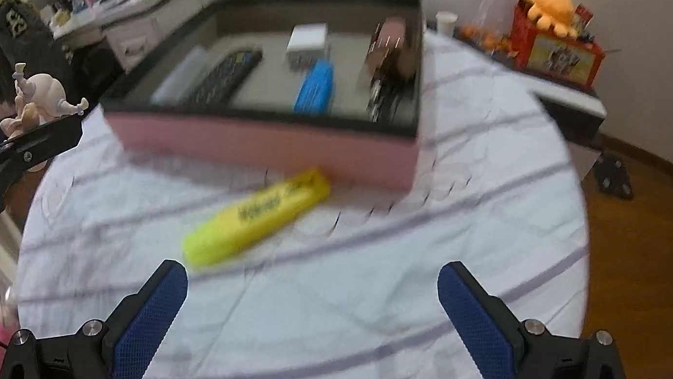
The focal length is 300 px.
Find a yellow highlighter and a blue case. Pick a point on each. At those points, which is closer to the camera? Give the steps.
Yellow highlighter: pixel (258, 216), depth ~ 18.1 cm
Blue case: pixel (316, 87), depth ~ 24.4 cm
Comparison: 18.1 < 24.4
Closer: yellow highlighter
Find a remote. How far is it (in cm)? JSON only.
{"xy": [223, 74], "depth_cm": 28.2}
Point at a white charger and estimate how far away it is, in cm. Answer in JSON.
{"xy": [309, 45], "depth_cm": 27.8}
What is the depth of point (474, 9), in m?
0.843
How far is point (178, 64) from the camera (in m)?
0.317
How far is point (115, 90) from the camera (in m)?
0.244
